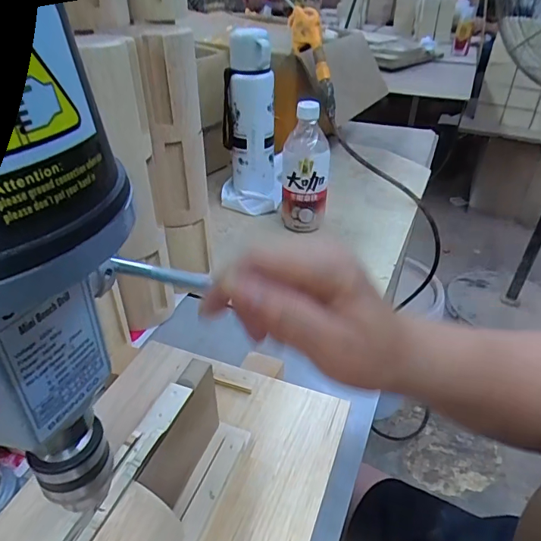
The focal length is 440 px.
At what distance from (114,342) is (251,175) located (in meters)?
0.403

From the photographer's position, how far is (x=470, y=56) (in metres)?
2.009

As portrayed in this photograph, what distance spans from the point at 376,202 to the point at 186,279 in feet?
1.960

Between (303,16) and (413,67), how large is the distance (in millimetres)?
1147

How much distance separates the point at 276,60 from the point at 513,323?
1.286m

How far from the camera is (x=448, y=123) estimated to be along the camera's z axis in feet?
7.906

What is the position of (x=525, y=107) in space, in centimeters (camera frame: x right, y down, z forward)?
(113.4, -72.3, 196.5)

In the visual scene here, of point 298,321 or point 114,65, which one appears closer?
point 298,321

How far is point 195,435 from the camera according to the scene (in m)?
0.321

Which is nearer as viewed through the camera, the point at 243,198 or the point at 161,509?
the point at 161,509

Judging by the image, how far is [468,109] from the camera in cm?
195.1

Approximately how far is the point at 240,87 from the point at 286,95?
0.166 metres

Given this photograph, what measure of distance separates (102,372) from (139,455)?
0.325 feet

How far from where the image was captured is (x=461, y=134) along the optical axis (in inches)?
84.53

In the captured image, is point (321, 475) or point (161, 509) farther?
point (321, 475)

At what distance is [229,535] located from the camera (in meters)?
0.301

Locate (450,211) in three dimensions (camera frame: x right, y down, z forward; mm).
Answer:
(842, -278, 2066)

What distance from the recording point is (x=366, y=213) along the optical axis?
723mm

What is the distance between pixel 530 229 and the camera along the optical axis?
2.071 m

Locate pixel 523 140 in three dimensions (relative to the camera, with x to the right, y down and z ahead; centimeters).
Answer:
(105.3, -54.2, 184.1)

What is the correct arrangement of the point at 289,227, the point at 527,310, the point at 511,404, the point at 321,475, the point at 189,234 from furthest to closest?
the point at 527,310 → the point at 289,227 → the point at 189,234 → the point at 321,475 → the point at 511,404

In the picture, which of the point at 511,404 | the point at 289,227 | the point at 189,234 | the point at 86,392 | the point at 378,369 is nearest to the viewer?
the point at 86,392

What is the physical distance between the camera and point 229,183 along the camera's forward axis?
77.7 cm
